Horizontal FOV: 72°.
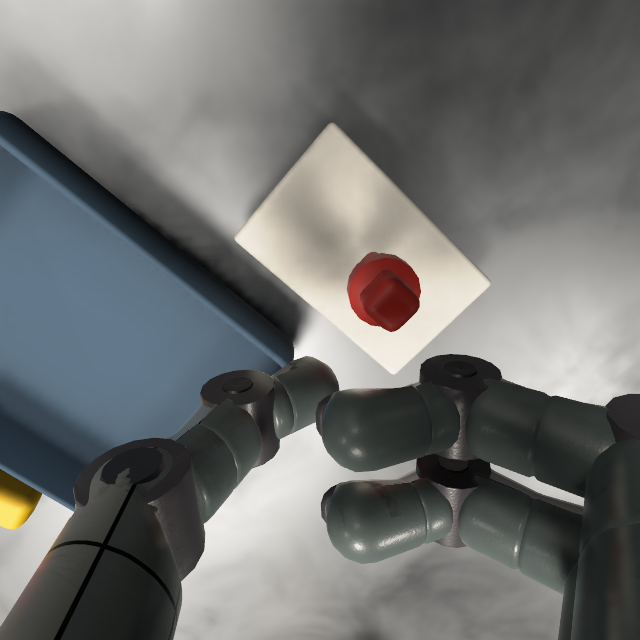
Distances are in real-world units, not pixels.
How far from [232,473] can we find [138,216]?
0.110 metres

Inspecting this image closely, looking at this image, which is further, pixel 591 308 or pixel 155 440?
pixel 591 308

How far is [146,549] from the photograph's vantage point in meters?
0.064

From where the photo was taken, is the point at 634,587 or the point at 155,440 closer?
the point at 634,587

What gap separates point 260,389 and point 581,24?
16.3 cm

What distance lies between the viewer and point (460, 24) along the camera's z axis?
14.8 cm

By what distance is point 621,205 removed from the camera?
171 mm

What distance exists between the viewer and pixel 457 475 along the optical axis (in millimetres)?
93

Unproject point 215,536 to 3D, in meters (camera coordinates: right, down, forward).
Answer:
(-0.053, 0.110, 0.222)

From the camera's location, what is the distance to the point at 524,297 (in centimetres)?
18.3

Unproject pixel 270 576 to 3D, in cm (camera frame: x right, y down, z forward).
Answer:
(-2.6, 13.6, 23.3)

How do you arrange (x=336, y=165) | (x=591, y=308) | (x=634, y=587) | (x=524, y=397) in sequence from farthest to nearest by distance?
(x=591, y=308) > (x=336, y=165) > (x=524, y=397) > (x=634, y=587)

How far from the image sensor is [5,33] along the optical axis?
5.72 inches

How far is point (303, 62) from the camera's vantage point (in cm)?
15.1

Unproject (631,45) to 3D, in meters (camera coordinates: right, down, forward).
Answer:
(0.108, -0.095, 0.152)

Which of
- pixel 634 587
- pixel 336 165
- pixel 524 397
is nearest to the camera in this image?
pixel 634 587

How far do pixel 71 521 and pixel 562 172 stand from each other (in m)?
0.185

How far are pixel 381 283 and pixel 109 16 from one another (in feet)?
0.425

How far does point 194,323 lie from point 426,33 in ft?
0.445

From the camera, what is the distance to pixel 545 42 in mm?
151

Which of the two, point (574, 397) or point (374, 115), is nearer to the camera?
point (374, 115)

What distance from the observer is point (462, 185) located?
166mm

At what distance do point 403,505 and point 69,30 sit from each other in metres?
0.177
